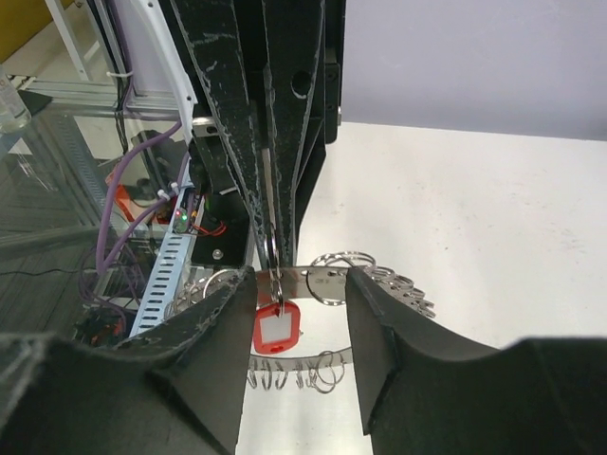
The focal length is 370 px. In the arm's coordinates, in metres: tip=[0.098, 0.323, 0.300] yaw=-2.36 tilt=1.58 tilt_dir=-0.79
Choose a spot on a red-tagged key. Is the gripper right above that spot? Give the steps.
Red-tagged key: at (275, 332)
Going straight down, the gripper lands at: (300, 281)
Error right in the picture: about -0.011 m
Error up in the picture: about -0.012 m
Picture right, in the arm's axes = (cos(yaw), sin(yaw)) = (cos(-2.36), sin(-2.36)) = (-0.710, -0.704)
Picture up, in the arm's axes = (-sin(yaw), cos(yaw)) = (0.704, -0.710)
Move = error right * picture right + error up * picture up = -0.011 * (-0.710, -0.704) + (-0.012) * (0.704, -0.710) = (-0.001, 0.016) m
New position = tip + move = (0.098, 0.323) + (-0.001, 0.016) = (0.097, 0.339) m
Length of the move = sqrt((-0.001)^2 + 0.016^2) = 0.016 m
Lined up (within 0.02 m)? 0.016 < 0.02, so yes
